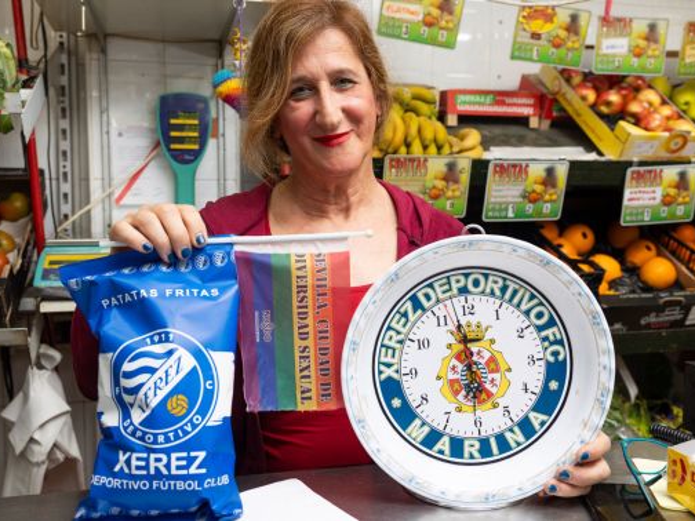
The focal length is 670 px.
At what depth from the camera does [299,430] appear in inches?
44.9

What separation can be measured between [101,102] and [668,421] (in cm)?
252

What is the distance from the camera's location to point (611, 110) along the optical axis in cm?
257

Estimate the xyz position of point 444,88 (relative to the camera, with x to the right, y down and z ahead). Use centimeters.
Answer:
(42, -73, 287)

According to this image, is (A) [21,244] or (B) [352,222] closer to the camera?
(B) [352,222]

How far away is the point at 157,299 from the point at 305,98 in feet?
1.77

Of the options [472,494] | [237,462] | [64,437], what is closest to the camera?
[472,494]

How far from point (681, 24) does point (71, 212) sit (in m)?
2.81

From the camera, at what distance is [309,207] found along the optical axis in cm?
136

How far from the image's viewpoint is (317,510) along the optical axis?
86cm

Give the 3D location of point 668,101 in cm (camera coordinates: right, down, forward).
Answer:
(126, -62, 263)

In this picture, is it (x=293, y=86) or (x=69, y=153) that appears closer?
(x=293, y=86)

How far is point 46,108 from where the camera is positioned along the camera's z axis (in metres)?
2.46

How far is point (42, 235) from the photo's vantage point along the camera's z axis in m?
2.16

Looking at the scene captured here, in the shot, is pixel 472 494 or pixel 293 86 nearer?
pixel 472 494

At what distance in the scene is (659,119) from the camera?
252cm

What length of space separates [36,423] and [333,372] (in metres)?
1.51

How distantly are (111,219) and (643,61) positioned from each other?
6.66 feet

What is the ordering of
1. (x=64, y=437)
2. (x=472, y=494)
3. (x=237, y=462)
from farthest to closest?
(x=64, y=437) > (x=237, y=462) > (x=472, y=494)

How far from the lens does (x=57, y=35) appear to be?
242 cm

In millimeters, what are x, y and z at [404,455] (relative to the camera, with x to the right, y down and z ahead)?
(75, 255, 879)

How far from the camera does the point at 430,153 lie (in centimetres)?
231

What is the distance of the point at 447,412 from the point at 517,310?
0.16m
